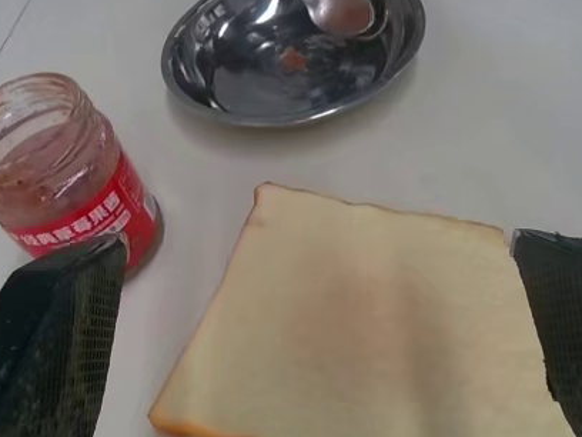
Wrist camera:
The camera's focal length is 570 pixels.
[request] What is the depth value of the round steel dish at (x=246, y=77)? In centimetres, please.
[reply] 30.2 centimetres
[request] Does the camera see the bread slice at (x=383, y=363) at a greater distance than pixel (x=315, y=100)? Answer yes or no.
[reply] No
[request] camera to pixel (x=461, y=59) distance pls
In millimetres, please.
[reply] 282 millimetres
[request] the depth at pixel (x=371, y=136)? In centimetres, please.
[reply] 26.2 centimetres
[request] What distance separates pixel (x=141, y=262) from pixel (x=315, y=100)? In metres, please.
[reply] 0.115 metres
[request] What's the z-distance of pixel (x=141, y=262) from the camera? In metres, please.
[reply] 0.243 metres
